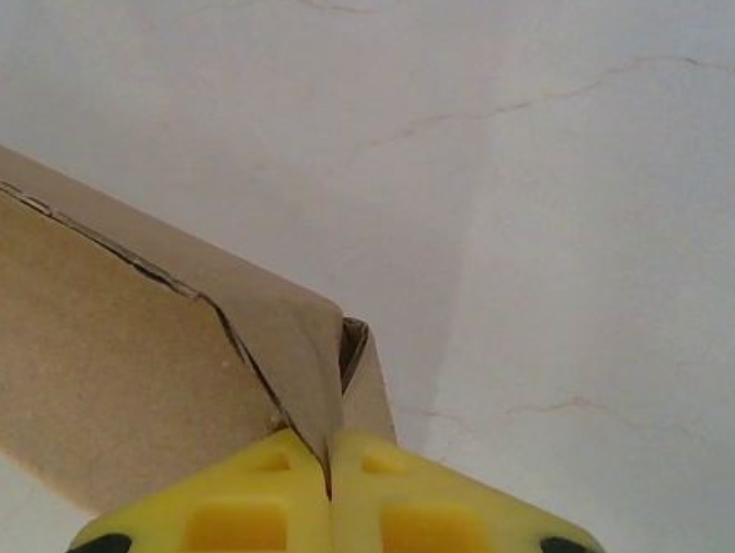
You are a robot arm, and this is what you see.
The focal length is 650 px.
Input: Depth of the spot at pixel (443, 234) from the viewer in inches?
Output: The camera is 12.7 in from the spot at pixel (443, 234).
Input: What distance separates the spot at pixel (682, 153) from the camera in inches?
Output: Approximately 13.1 in.
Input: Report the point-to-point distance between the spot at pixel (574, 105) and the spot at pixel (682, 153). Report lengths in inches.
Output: Around 2.3 in, point to point.
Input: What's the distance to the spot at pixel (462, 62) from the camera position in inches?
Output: It's about 14.9 in away.
